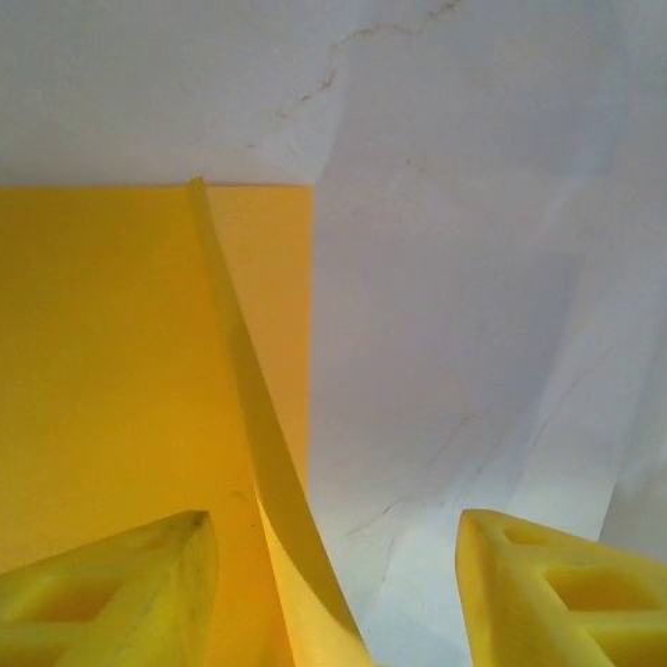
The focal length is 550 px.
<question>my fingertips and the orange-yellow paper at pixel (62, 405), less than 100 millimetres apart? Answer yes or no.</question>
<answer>Yes.</answer>
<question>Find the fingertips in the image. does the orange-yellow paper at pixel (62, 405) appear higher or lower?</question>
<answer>Higher.</answer>
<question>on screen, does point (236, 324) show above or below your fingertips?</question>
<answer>Above.</answer>
